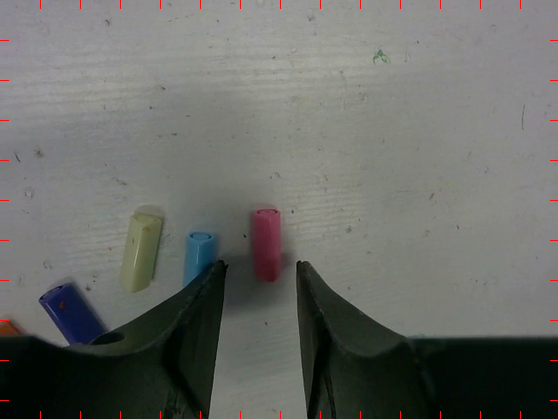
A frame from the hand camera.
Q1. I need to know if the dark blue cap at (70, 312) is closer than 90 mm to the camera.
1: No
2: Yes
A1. 1: No

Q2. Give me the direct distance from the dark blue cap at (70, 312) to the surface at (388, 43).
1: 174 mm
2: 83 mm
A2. 1: 174 mm

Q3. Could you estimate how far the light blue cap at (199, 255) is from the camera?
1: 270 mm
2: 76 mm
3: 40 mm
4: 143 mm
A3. 4: 143 mm

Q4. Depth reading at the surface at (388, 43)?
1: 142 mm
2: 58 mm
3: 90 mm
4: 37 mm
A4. 1: 142 mm

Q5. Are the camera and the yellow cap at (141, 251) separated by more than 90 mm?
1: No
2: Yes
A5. 2: Yes

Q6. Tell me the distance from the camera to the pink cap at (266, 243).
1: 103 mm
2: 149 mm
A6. 2: 149 mm

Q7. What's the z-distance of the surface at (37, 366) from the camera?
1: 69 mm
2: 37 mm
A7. 2: 37 mm

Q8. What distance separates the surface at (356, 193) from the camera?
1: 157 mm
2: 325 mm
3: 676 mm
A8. 1: 157 mm

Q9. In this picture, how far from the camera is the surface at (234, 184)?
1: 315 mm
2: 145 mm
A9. 2: 145 mm

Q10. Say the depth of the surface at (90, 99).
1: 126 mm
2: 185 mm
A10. 1: 126 mm

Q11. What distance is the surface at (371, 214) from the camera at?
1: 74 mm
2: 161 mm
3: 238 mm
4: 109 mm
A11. 2: 161 mm

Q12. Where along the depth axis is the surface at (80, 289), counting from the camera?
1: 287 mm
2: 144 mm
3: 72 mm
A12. 2: 144 mm

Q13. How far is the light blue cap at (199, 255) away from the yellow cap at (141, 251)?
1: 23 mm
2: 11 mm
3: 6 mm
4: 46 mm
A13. 1: 23 mm

